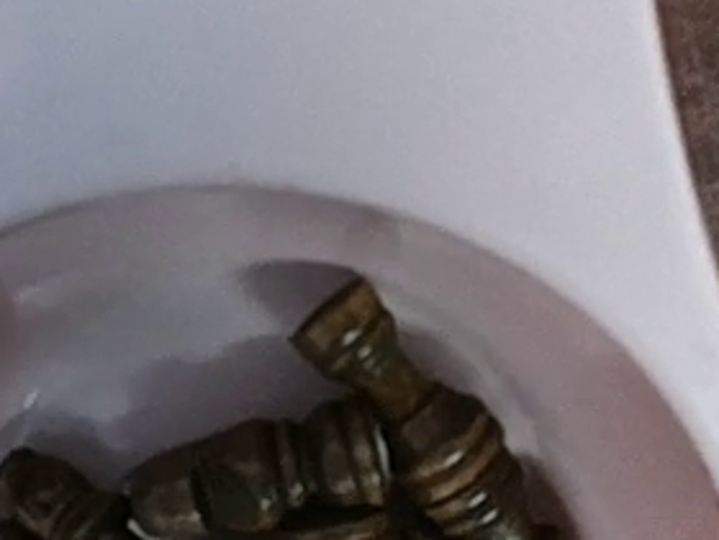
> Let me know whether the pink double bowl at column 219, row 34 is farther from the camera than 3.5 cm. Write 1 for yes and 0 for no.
1
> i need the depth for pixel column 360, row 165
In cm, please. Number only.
7.7
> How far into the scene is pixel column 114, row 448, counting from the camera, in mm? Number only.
125
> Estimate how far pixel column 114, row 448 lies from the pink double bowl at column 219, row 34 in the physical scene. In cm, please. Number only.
7.3
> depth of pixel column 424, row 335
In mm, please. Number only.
116
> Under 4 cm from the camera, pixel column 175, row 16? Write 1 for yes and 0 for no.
0
